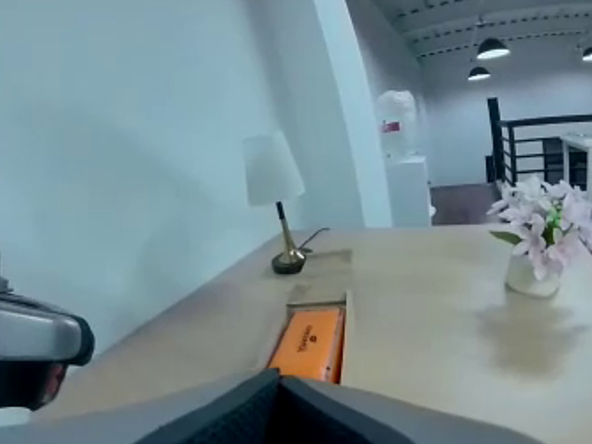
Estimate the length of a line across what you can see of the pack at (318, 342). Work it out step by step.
Physical size ≈ 8.4 cm
Edge pixels: (282, 336), (342, 346)
Size in the image = sqrt((342 - 282)^2 + (346 - 336)^2) = 61 px
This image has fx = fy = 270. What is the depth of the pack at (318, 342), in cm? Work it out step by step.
Distance from the camera = focal length * physical size / size in the image = 270 * 8.4 / 61 = 37.2 cm
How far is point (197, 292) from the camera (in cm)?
77.9
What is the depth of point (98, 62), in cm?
54.5
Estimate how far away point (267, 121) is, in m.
1.082
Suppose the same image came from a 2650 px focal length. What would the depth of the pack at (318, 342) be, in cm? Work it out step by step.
Distance from the camera = focal length * physical size / size in the image = 2650 * 8.4 / 61 = 364.9 cm
